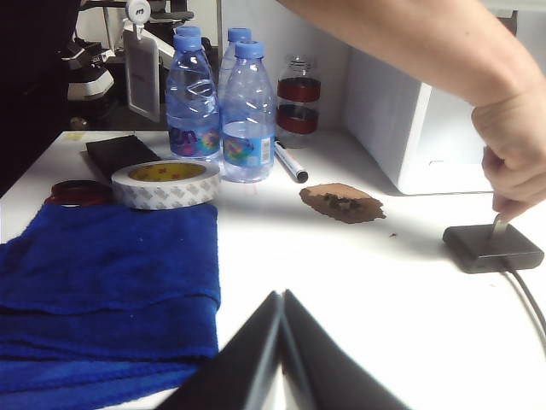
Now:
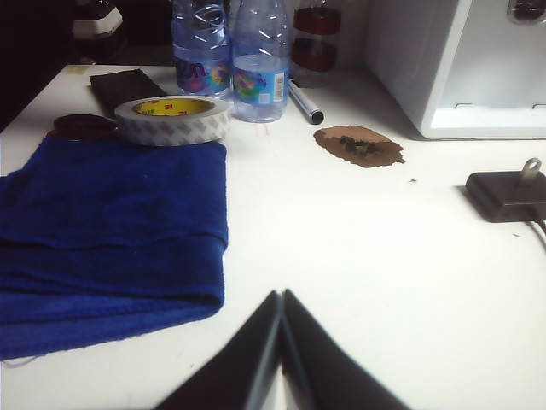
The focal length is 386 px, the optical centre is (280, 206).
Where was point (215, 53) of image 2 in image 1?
[206, 121]
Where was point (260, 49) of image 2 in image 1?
[247, 118]
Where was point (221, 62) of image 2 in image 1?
[212, 129]
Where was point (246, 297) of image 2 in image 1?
hidden
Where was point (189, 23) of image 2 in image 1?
[182, 95]
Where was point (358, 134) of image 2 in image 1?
[341, 191]
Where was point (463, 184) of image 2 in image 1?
[440, 237]
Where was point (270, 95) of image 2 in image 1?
[258, 157]
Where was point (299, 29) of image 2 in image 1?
[282, 97]
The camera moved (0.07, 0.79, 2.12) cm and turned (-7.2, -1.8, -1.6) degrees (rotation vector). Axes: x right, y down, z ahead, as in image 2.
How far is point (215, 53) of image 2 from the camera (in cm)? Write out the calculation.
Same point in image 1: (206, 121)
Lens distortion: small
Corrected for the turn = (206, 121) rotated by (7.2, 1.8, 1.6) degrees = (219, 67)
Disparity in y = 67 - 53 = 14 px
Pixels from centre = 67 - 206 = -139 px
Depth = (focal length * move down - pixels from centre * move ahead) / disparity = (386 * 0.79 - (-139) * 2.12) / 14 = (304.94 - (-294.68)) / 14 = 599.62 / 14 = 42.8 cm
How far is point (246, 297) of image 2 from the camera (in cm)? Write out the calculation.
Same point in image 1: hidden, so can't triangulate
Depth: about 26.5 cm
